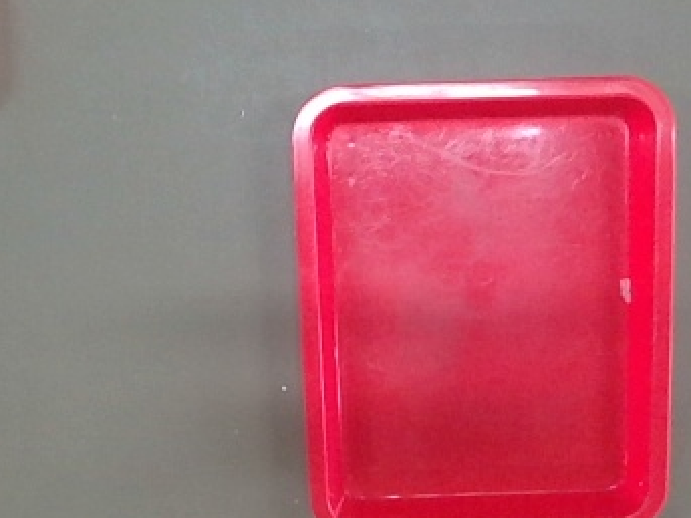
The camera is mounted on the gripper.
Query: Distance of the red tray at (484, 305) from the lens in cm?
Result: about 58.0 cm
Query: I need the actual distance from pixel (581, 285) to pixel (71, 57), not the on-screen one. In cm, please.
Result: about 40.8 cm
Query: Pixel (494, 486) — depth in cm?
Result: about 59.6 cm
